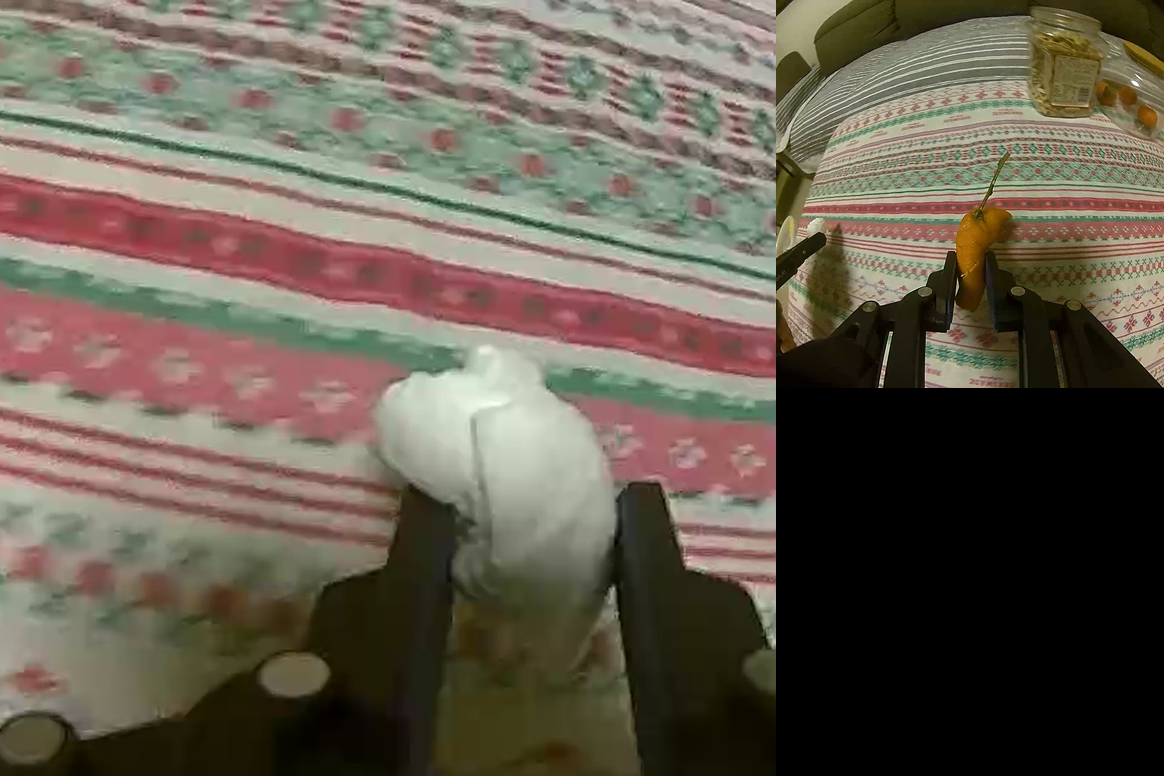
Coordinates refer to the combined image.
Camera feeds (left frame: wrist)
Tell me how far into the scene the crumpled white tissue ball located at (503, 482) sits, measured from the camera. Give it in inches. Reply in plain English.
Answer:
Looking through the camera, the crumpled white tissue ball located at (503, 482) is about 4.3 in away.
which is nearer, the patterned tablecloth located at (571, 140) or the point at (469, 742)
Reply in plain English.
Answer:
Between the patterned tablecloth located at (571, 140) and the point at (469, 742), the lens is nearest to the point at (469, 742).
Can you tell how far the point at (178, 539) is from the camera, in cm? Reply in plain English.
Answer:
The range from the camera to the point at (178, 539) is 14.7 cm.
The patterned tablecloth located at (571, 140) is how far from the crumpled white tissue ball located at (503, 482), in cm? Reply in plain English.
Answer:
The distance separating the crumpled white tissue ball located at (503, 482) and the patterned tablecloth located at (571, 140) is roughly 11.4 cm.
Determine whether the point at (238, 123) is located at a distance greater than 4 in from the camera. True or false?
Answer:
True
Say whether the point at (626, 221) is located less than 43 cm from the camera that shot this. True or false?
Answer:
True
